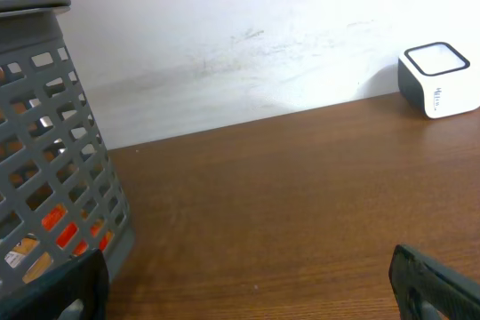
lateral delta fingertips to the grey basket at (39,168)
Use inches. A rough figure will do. Maybe 7 in left.
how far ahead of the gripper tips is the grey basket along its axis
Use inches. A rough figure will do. 6 in ahead.
